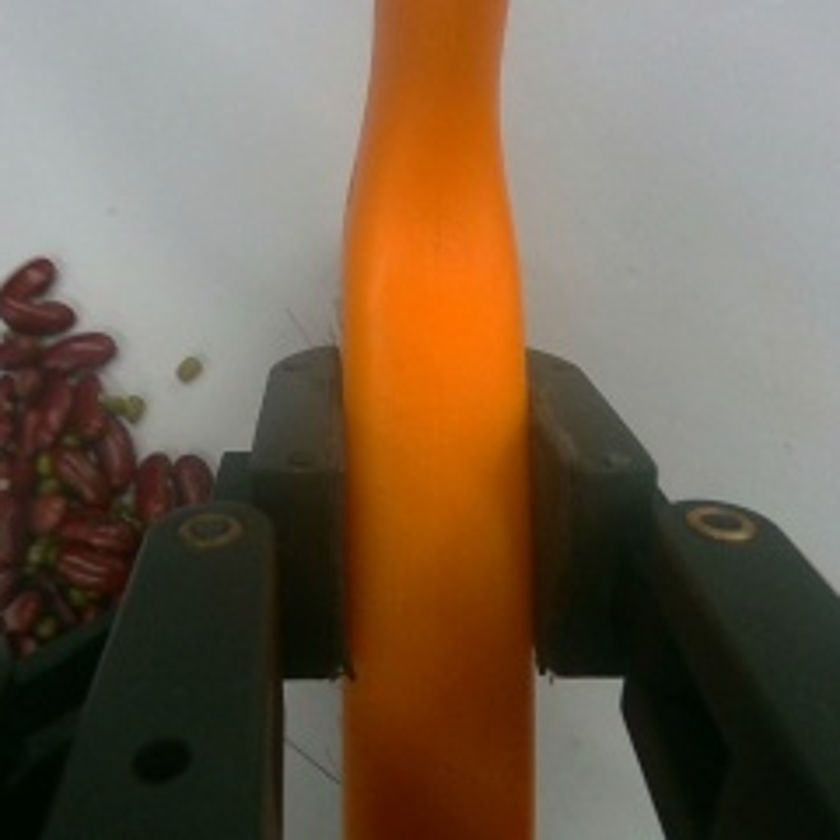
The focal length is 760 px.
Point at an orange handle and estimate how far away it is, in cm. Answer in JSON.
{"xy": [439, 694], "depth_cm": 7.7}
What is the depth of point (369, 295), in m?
0.076
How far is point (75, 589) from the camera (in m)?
0.160
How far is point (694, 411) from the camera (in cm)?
17.3
